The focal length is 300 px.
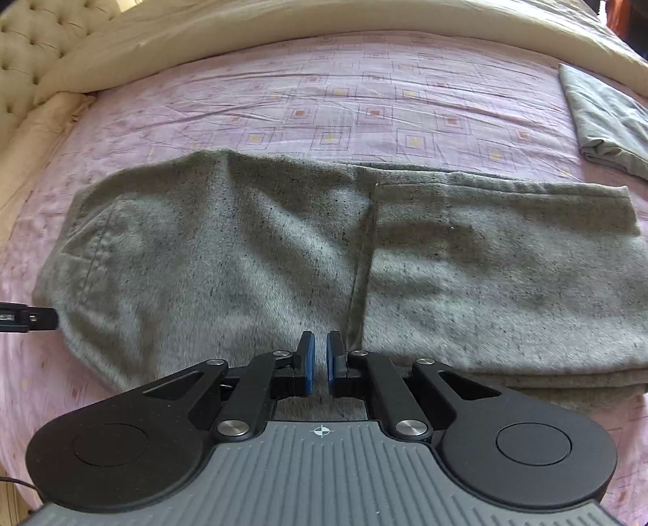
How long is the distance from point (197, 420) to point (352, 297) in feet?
0.47

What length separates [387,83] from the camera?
31.3 cm

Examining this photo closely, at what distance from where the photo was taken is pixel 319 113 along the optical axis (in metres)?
0.30

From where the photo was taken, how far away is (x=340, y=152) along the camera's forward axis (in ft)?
0.88

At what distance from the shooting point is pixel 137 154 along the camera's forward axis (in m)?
0.35

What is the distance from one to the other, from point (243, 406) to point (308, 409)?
0.09m

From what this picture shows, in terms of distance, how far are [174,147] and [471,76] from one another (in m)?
0.41

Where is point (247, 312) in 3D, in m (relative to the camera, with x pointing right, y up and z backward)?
(-0.048, -0.027, -0.192)

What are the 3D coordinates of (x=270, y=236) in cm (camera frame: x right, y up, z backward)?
(-3.8, 2.6, -22.4)

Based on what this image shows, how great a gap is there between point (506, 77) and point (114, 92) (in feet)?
2.82

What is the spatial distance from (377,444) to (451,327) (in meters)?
0.14

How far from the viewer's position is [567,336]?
0.15 meters

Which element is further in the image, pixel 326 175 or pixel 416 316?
pixel 326 175

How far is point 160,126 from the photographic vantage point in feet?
1.22

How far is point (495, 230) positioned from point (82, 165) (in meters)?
0.61

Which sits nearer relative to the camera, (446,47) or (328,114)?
(328,114)

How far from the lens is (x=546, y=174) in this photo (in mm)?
226

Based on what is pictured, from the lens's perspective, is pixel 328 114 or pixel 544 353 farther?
pixel 328 114

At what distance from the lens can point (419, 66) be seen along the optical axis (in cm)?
33.6

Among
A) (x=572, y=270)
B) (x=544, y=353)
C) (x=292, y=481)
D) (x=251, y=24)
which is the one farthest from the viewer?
(x=251, y=24)

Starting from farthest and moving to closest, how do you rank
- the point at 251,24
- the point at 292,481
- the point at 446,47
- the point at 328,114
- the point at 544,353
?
the point at 251,24
the point at 446,47
the point at 328,114
the point at 544,353
the point at 292,481

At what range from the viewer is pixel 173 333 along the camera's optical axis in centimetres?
18.9

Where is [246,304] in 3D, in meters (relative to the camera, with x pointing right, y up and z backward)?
(-0.049, -0.022, -0.196)
